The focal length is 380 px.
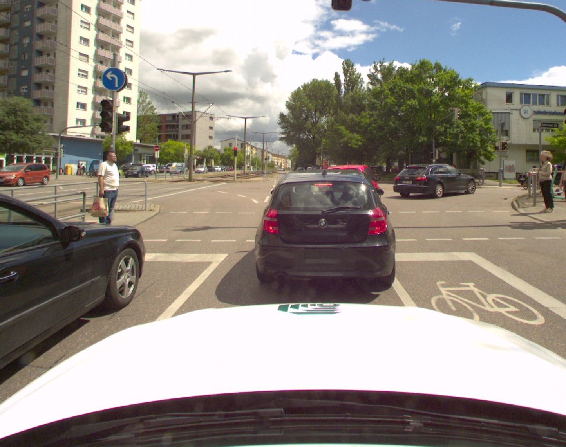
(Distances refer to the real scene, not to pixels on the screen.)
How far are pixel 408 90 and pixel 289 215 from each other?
115 feet

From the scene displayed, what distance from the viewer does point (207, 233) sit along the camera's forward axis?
8.43 meters

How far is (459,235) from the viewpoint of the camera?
25.1ft

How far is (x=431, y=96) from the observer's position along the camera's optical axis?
37.5 m

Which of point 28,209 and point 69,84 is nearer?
point 28,209

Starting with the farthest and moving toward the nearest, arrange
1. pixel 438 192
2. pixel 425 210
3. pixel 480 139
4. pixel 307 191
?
pixel 480 139
pixel 438 192
pixel 425 210
pixel 307 191

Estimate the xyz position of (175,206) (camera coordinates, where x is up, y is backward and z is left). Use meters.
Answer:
(0.62, -13.40, 3.64)

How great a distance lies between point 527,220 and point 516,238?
2.65m

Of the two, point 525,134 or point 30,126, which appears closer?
point 525,134

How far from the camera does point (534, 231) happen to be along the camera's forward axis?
25.5 ft

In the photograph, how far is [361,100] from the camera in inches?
1836

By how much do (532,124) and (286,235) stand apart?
1824 inches

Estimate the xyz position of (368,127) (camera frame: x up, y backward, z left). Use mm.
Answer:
(11306, -43650, -10288)

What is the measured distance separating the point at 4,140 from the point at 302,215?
4988cm

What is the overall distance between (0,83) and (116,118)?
1873 cm

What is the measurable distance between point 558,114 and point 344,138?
24.1m

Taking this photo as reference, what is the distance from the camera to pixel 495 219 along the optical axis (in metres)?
9.50

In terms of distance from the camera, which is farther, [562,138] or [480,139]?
[562,138]

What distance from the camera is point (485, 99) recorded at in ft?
129

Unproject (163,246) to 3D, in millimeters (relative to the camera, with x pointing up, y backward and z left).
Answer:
(-381, -7302, 2173)

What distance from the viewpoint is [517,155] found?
41165 millimetres

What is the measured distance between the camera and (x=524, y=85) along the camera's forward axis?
3879cm

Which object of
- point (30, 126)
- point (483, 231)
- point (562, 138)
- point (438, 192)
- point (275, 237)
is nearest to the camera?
point (275, 237)
